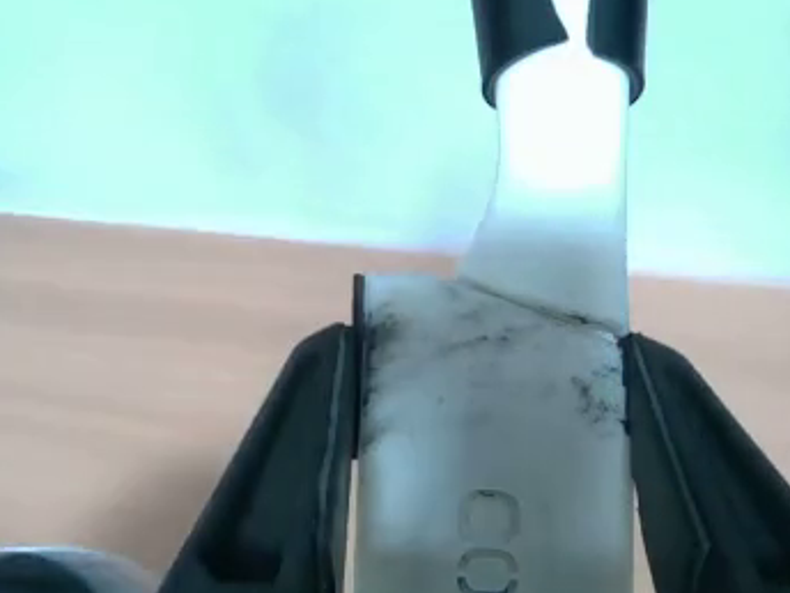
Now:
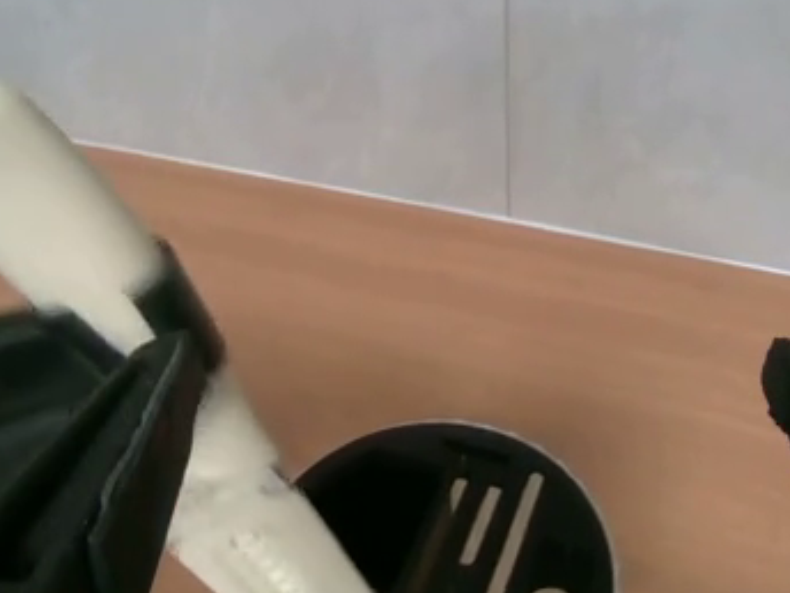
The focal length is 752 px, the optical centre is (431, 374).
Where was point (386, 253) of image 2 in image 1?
[130, 291]
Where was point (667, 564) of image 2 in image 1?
out of view
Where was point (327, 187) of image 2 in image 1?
[63, 221]
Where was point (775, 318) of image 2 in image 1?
hidden
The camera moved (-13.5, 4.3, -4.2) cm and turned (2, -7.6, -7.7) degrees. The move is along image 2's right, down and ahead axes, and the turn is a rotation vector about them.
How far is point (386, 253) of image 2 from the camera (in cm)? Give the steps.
In image 1: (130, 291)
Lens distortion: small
With the camera's turn undone = (130, 291) rotated by (-2, 7.6, 7.7) degrees = (252, 289)
Disparity in x = 252 - 386 = -134 px
Pixels from centre = 252 - 431 = -179 px
Depth = (focal length · move right - pixels from centre · move ahead) / disparity = (752 · (-13.5) - (-179) · (-4.2)) / (-134) = (-10152 - 751.8) / (-134) = -10903.8 / (-134) = 81.4 cm
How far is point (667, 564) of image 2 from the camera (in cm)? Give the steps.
In image 1: out of view, so can't triangulate
Depth by eye ≈ 52.2 cm
